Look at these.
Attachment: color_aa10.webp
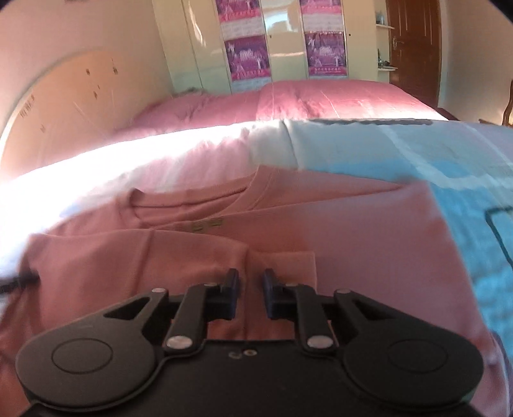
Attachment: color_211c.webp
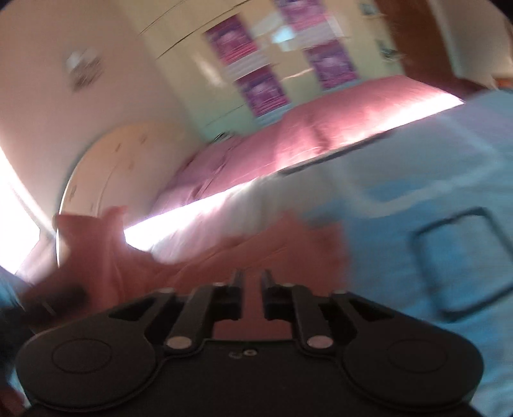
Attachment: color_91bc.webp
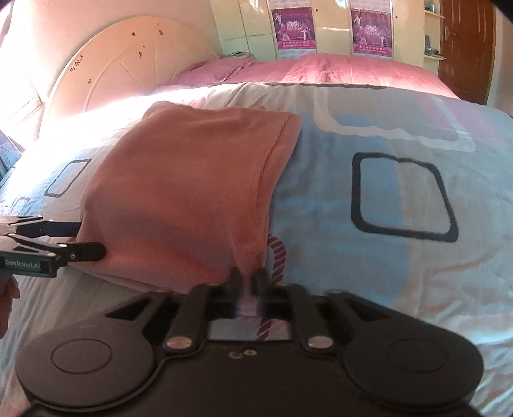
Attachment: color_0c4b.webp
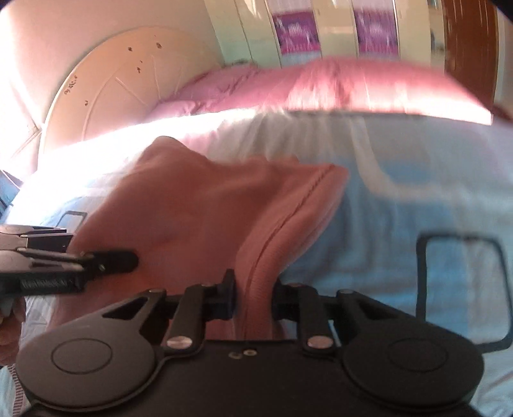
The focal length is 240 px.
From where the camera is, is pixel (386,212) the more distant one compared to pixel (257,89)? no
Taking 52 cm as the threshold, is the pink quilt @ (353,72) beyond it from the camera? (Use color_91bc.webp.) yes
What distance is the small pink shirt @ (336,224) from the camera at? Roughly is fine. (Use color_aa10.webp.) approximately 19 cm
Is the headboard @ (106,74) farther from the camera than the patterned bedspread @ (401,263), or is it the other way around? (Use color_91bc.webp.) the headboard
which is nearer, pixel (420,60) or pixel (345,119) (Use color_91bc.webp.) pixel (345,119)
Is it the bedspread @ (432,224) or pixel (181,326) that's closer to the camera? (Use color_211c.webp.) pixel (181,326)
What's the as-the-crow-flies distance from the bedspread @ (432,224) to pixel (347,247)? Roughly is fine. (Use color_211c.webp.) approximately 10 cm
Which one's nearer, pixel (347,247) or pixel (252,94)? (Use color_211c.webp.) pixel (347,247)
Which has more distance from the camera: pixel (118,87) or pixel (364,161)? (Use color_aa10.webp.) pixel (118,87)
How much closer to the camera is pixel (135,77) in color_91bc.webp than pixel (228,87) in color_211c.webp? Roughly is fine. 92 cm
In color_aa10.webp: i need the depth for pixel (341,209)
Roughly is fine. approximately 21 cm
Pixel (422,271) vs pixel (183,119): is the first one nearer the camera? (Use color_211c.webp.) yes
